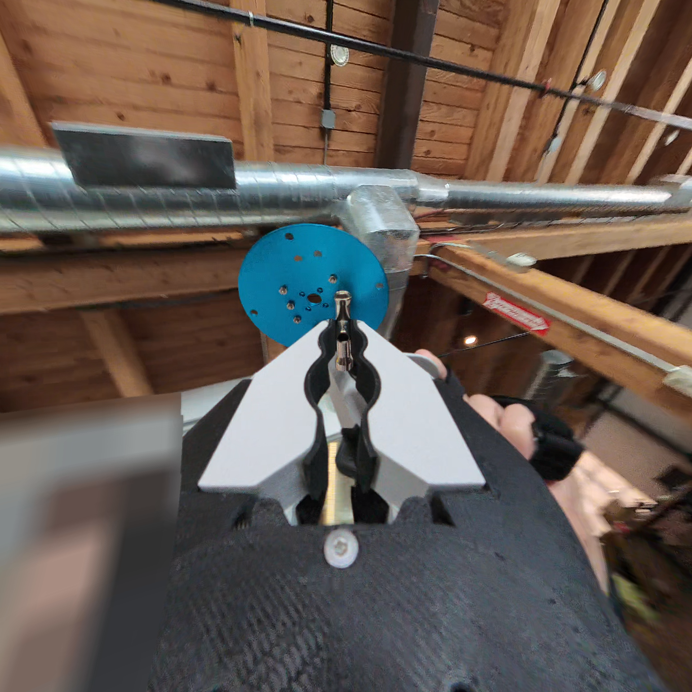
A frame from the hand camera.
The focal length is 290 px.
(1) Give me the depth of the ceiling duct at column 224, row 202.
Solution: 156.2 cm
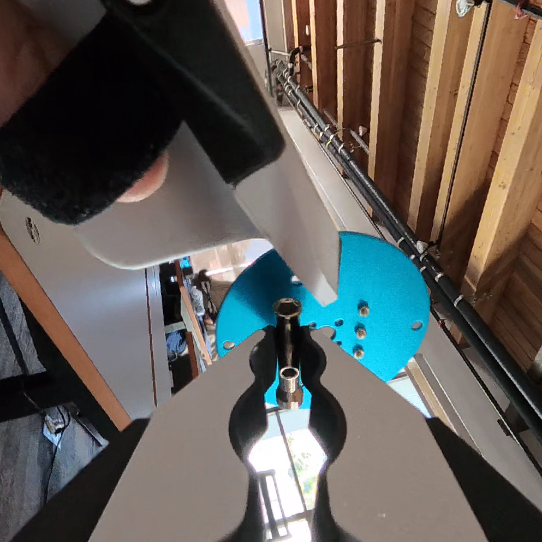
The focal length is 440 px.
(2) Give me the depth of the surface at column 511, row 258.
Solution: 381.3 cm
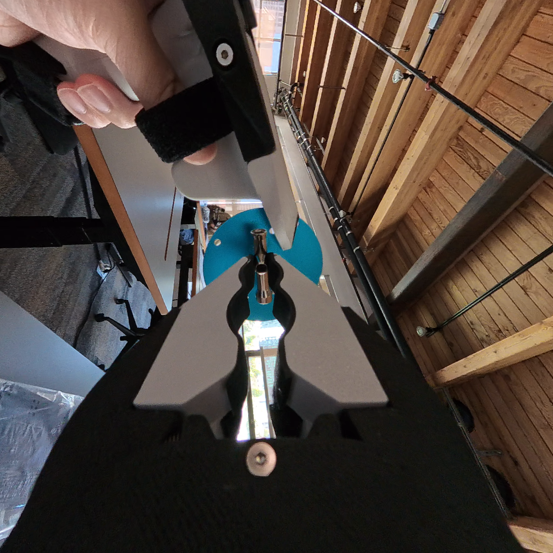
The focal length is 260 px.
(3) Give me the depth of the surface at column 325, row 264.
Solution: 485.1 cm
